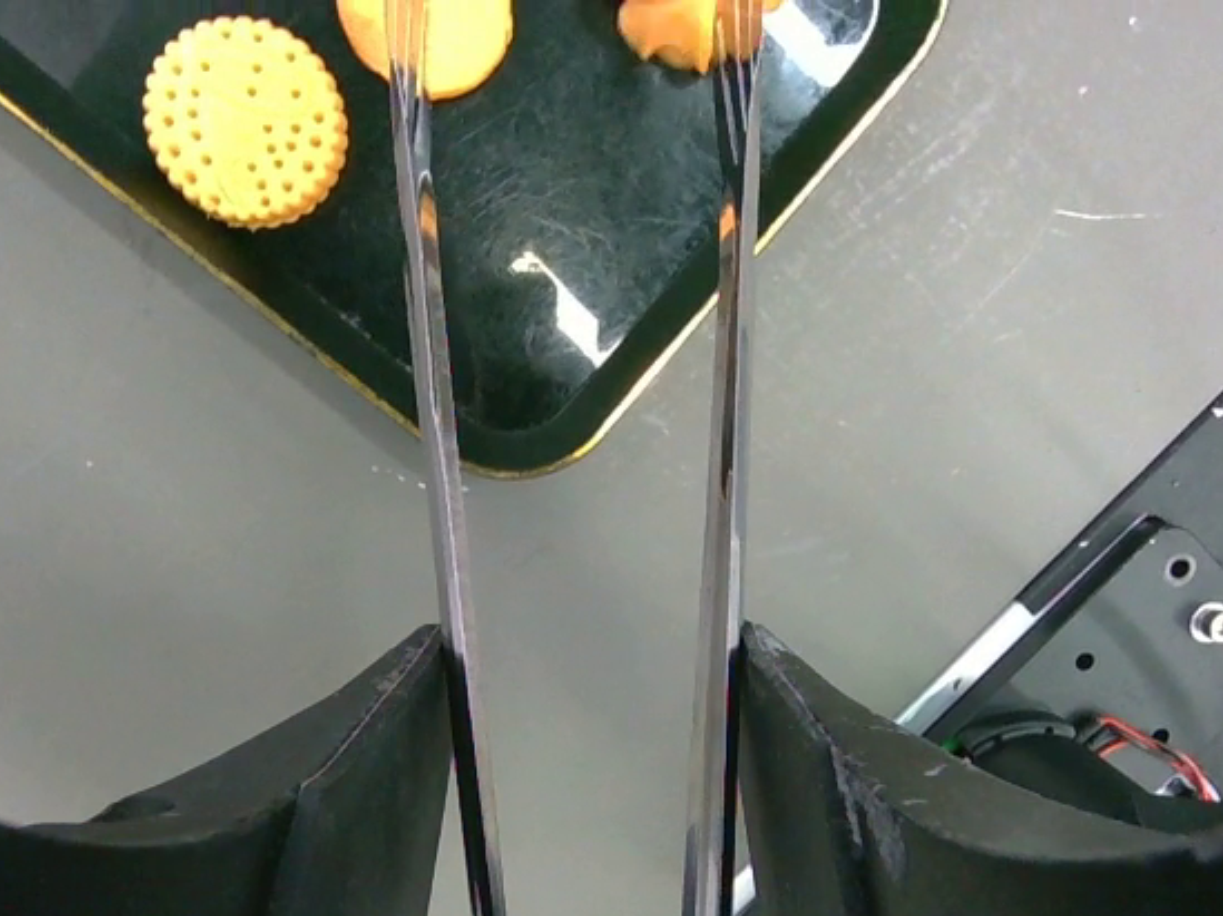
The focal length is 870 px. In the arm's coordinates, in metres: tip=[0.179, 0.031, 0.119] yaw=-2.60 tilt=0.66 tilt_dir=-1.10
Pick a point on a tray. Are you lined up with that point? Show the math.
Tray: pixel (531, 335)
Going straight down, the gripper lands at: (575, 521)
Gap right in the picture ≈ -0.012 m
Gap up in the picture ≈ 0.054 m
Picture right, in the arm's axes = (cos(yaw), sin(yaw)) = (cos(-2.60), sin(-2.60)) = (-0.857, -0.516)
Picture up, in the arm's axes = (-sin(yaw), cos(yaw)) = (0.516, -0.857)
Move = gap right × picture right + gap up × picture up = -0.012 × (-0.857, -0.516) + 0.054 × (0.516, -0.857) = (0.038, -0.040) m
New position = tip + move = (0.179, 0.031) + (0.038, -0.040) = (0.217, -0.009) m
Distance to move = √(0.038² + (-0.040)²) = 0.055 m
Lined up (within 0.02 m)? 0.055 ≥ 0.02, so no
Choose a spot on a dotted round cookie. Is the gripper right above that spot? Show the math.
Dotted round cookie: pixel (246, 121)
Going straight down, the gripper lands at: (575, 521)
Gap right in the picture ≈ -0.080 m
Gap up in the picture ≈ 0.105 m
Picture right, in the arm's axes = (cos(yaw), sin(yaw)) = (cos(-2.60), sin(-2.60)) = (-0.857, -0.516)
Picture up, in the arm's axes = (-sin(yaw), cos(yaw)) = (0.516, -0.857)
Move = gap right × picture right + gap up × picture up = -0.080 × (-0.857, -0.516) + 0.105 × (0.516, -0.857) = (0.123, -0.049) m
New position = tip + move = (0.179, 0.031) + (0.123, -0.049) = (0.302, -0.018) m
Distance to move = √(0.123² + (-0.049)²) = 0.132 m
Lined up (within 0.02 m)? 0.132 ≥ 0.02, so no
